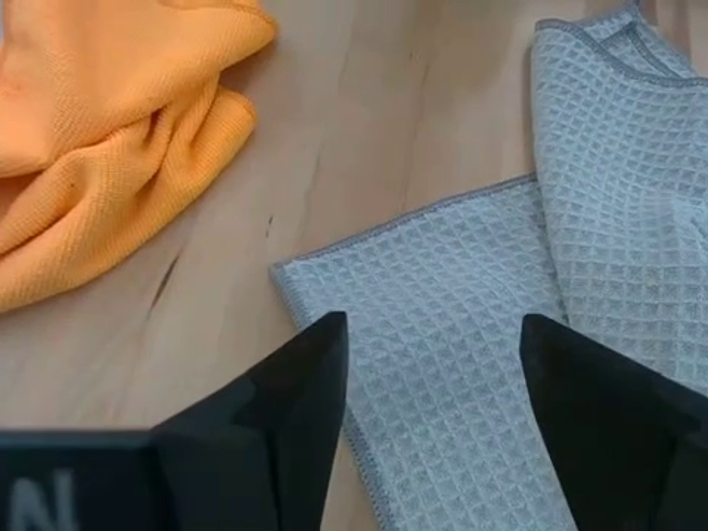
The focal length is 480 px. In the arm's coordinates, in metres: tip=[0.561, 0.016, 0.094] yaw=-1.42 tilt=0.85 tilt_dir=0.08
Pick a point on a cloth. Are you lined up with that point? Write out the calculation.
Cloth: at (87, 127)
Spot straight below the gripper: (390, 424)
Gap right in the image ≈ -0.133 m
Gap up in the image ≈ 0.110 m
Image right, in the arm's axes = (cos(yaw), sin(yaw)) = (cos(-1.42), sin(-1.42)) = (0.150, -0.989)
Image up, in the arm's axes = (-sin(yaw), cos(yaw)) = (0.989, 0.150)
Move = gap right × image right + gap up × image up = -0.133 × (0.150, -0.989) + 0.110 × (0.989, 0.150) = (0.089, 0.148) m
Goal = tip + move = (0.561, 0.016) + (0.089, 0.148) = (0.650, 0.164) m
Distance to move = √(0.089² + 0.148²) = 0.173 m
Lined up (within 0.02 m)? 0.173 ≥ 0.02, so no
